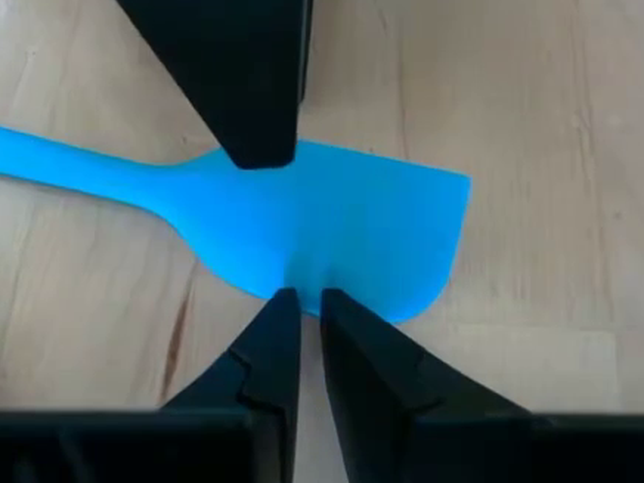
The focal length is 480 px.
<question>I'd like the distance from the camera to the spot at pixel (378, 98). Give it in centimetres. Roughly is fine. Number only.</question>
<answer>10</answer>
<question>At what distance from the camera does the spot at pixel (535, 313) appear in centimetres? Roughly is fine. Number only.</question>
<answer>9</answer>
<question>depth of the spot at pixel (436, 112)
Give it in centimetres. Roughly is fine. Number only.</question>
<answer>10</answer>
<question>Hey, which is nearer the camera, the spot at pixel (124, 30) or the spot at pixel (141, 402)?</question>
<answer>spot at pixel (141, 402)</answer>
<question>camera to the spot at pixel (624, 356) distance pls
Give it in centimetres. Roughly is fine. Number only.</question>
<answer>9</answer>
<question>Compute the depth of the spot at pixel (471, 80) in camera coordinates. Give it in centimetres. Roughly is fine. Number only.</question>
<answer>10</answer>
